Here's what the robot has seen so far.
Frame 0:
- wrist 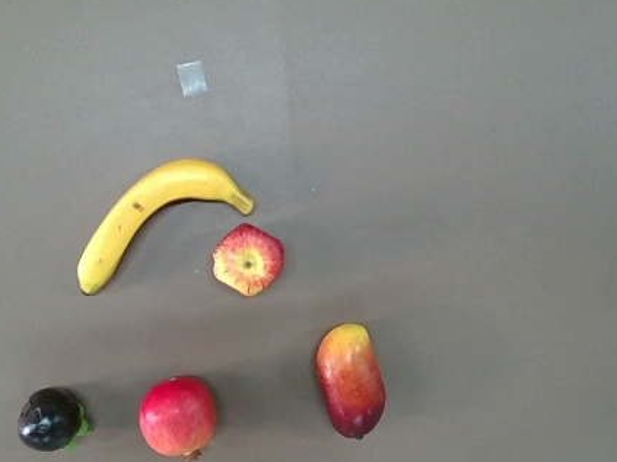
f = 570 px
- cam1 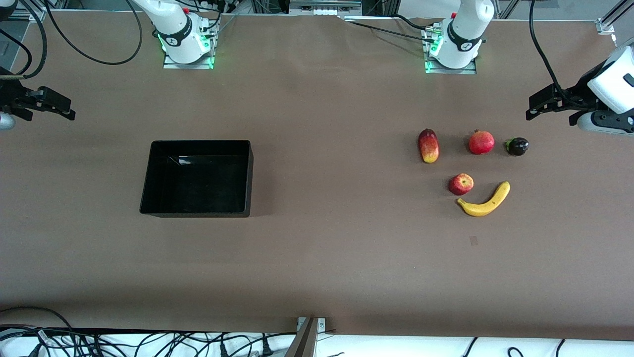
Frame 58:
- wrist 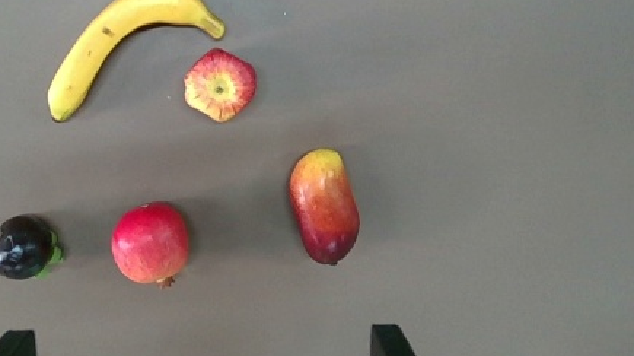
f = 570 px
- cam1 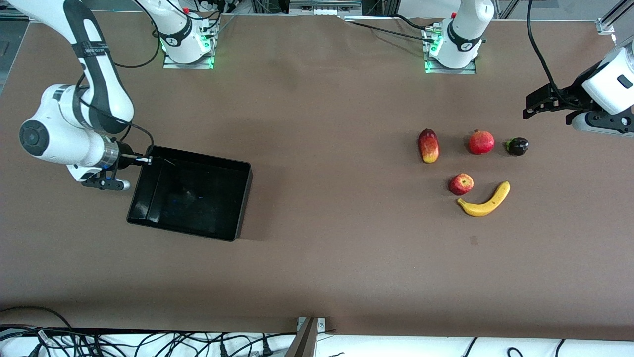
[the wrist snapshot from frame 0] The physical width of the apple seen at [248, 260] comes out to 6.3 cm.
